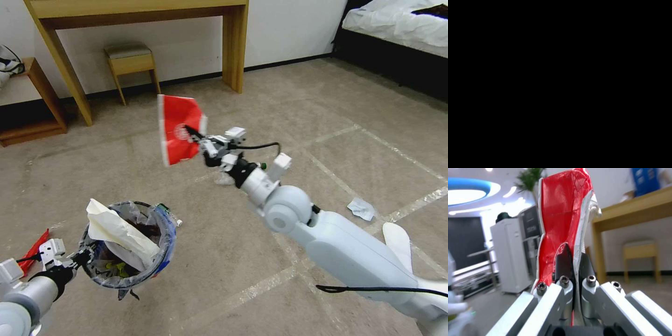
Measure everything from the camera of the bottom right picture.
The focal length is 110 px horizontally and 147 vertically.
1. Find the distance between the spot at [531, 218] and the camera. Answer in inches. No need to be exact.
About 114 in
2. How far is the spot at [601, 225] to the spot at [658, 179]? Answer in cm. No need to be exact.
About 64 cm
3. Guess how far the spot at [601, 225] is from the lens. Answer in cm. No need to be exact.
About 154 cm
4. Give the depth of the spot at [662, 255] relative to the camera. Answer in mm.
About 1424 mm
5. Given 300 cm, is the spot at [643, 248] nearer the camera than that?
Yes
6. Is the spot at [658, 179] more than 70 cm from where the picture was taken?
Yes
